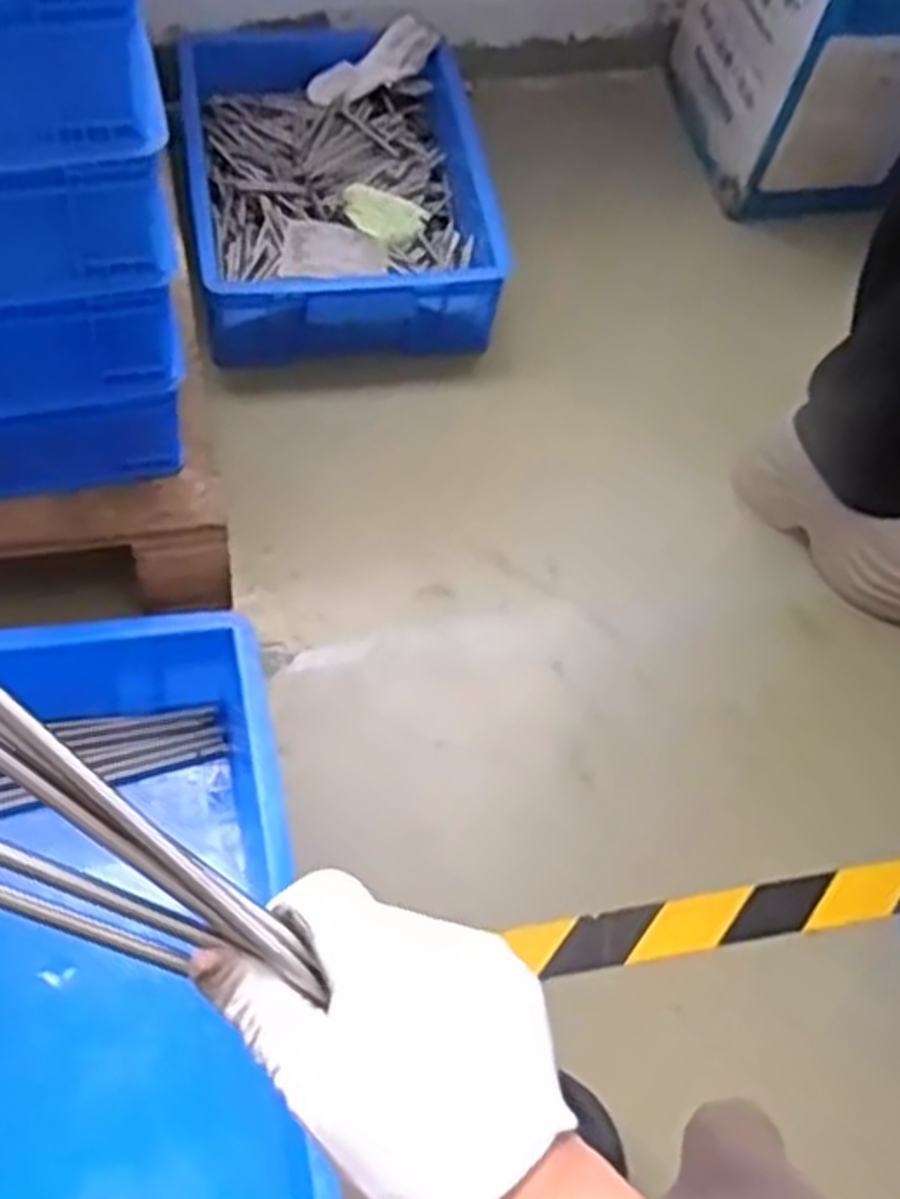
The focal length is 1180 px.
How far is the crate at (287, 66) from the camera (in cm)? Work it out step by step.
Opposite edges: (330, 26), (330, 359)
Actual size ≈ 36.1 cm
Size in pixels = 359 - 26 = 333 px
Distance from the camera = focal length × actual size / size in pixels = 1180 × 36.1 / 333 = 127.9 cm
